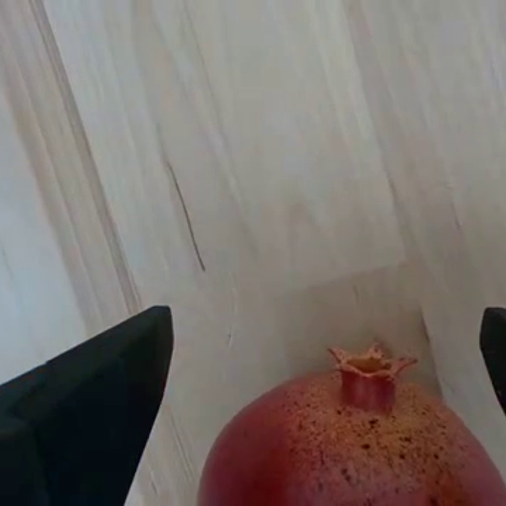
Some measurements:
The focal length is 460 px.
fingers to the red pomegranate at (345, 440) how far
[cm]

2.4 cm.

